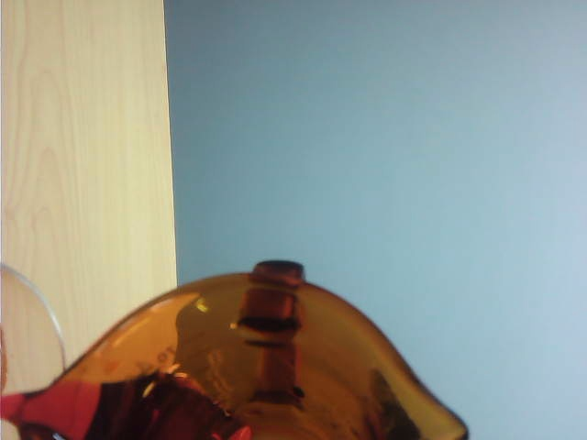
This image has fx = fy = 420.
For the point at column 162, row 127 versus the point at column 128, row 236, the deeper object is the point at column 162, row 127.
The point at column 141, row 108 lies at roughly nineteen inches from the camera.
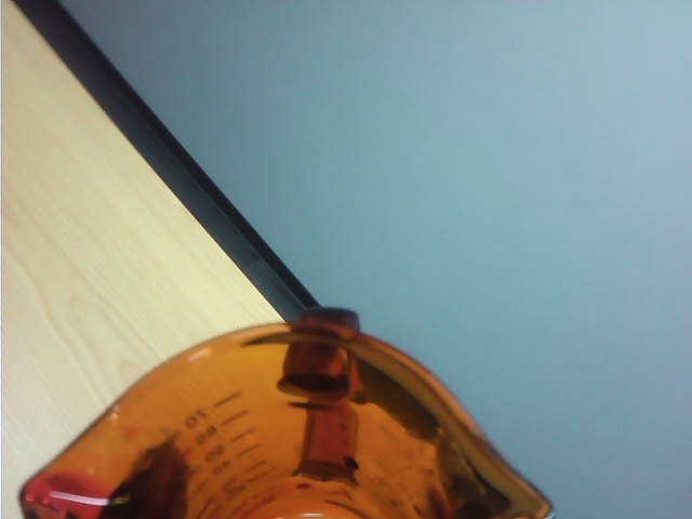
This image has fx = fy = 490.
For the point at column 163, row 105 versus the point at column 554, row 191, the deeper object is the point at column 163, row 105.
The point at column 667, row 318 lies at roughly fifty-four inches from the camera.
